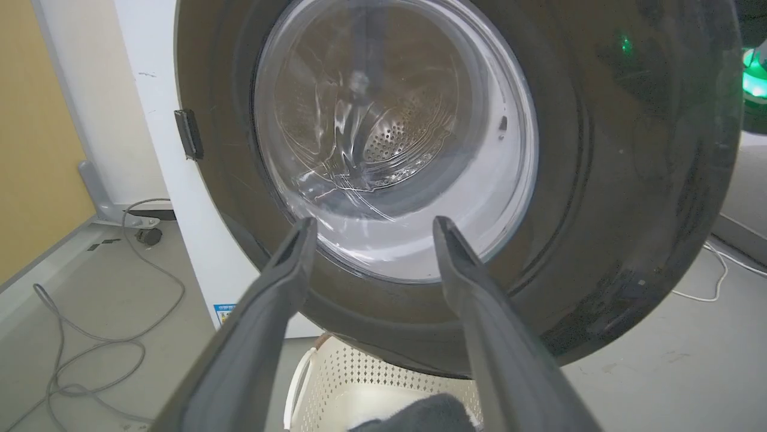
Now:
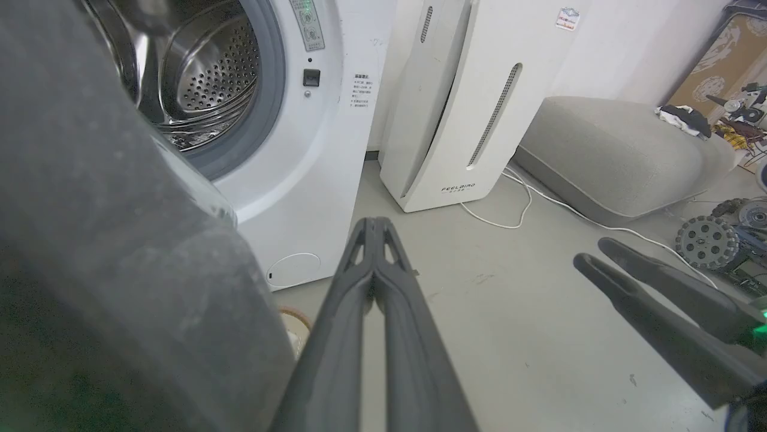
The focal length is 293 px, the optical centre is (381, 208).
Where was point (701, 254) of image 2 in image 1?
out of view
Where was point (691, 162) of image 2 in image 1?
out of view
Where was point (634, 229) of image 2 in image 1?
out of view
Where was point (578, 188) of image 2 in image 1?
out of view
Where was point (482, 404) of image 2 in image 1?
out of view
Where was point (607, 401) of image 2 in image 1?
out of view
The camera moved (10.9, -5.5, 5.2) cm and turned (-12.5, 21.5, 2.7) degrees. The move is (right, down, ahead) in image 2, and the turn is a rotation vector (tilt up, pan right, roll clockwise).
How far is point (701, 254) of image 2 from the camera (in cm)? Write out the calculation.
Same point in image 1: out of view, so can't triangulate
Depth ≈ 98.0 cm
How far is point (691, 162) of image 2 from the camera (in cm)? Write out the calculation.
Same point in image 1: out of view, so can't triangulate
Depth ≈ 99.7 cm
